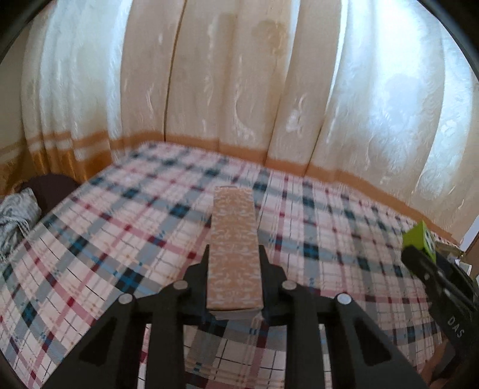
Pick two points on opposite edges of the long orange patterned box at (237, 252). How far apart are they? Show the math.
Actual size ≈ 2.4 cm
Edge pixels: (209, 252), (258, 252)
Size in pixels = 258 - 209 = 49 px
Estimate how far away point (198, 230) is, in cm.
20.1
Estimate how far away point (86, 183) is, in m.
0.229
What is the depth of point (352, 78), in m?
0.197
